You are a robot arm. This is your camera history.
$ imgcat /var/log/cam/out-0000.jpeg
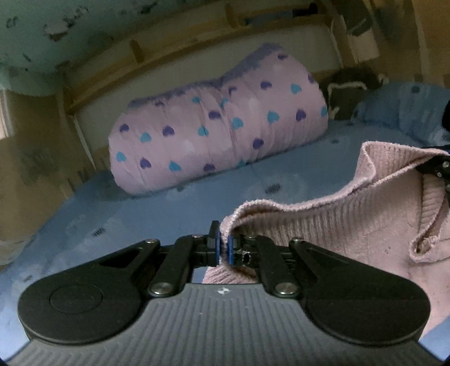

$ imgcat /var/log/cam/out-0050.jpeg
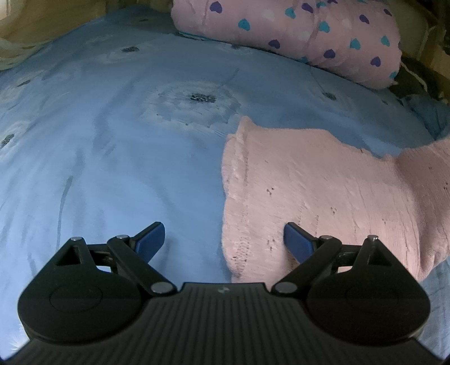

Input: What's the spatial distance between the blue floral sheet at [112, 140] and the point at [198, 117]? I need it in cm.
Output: It's about 13.0 centimeters.
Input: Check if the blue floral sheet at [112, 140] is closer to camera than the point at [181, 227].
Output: No
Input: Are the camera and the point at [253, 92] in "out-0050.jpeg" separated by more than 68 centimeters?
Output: No
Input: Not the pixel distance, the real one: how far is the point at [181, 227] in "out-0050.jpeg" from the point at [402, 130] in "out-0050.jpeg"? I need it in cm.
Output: Approximately 67.4 centimeters.
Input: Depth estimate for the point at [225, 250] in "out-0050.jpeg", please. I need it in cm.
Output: Maybe 14.9 centimeters.
